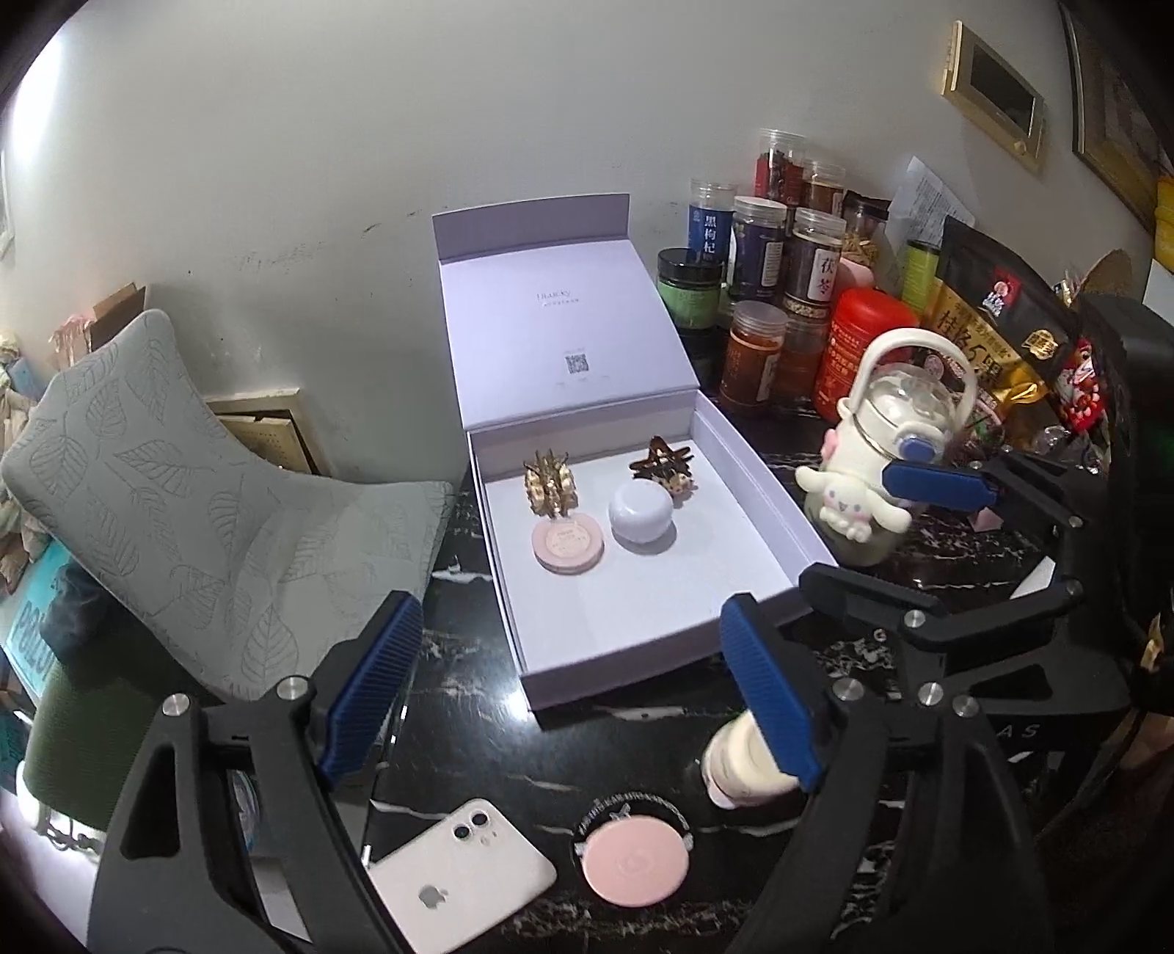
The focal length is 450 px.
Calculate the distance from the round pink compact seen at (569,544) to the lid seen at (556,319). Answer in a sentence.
The direct distance between the round pink compact seen at (569,544) and the lid seen at (556,319) works out to 22.1 cm.
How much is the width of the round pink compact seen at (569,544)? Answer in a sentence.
A grasp on the round pink compact seen at (569,544) requires a jaw opening of about 5.4 cm.
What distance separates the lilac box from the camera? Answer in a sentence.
From the viewpoint of this photo, the lilac box is 41.2 cm away.
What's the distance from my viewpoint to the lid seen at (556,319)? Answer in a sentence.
In camera coordinates, the lid seen at (556,319) has a depth of 42.7 cm.
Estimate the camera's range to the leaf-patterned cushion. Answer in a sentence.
Along the camera's viewing axis, the leaf-patterned cushion is 61.4 cm out.
